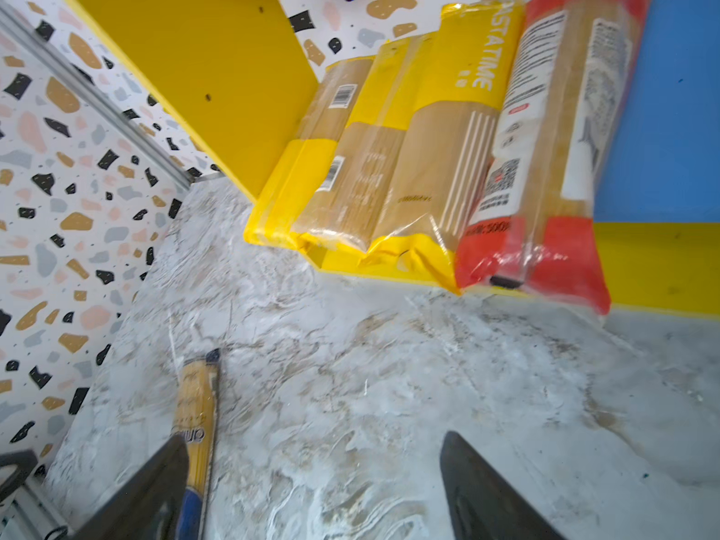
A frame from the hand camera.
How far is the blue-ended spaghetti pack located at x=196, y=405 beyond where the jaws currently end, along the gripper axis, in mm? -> 261 mm.
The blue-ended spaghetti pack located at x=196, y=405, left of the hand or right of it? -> Left.
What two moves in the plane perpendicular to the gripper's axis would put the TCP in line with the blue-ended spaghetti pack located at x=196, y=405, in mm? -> Left by 168 mm / down by 276 mm.
